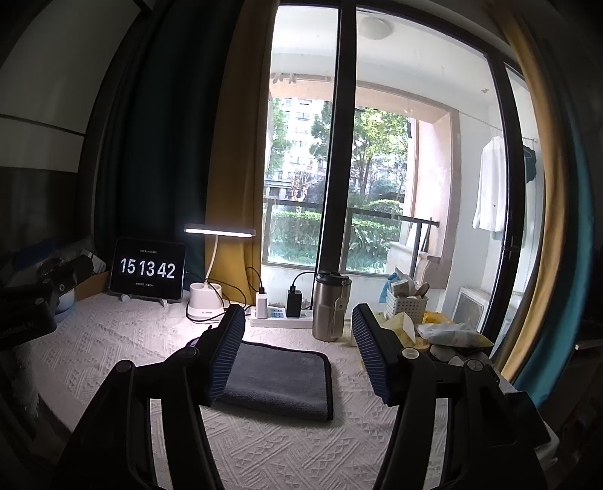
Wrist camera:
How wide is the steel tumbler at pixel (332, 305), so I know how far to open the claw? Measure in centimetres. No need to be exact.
8 cm
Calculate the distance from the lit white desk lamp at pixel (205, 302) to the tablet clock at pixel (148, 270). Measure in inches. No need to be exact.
9 in
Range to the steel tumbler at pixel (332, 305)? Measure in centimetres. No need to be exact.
52 cm
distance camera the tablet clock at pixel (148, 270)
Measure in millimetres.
603 mm
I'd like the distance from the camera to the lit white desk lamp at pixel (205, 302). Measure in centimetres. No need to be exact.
60 cm
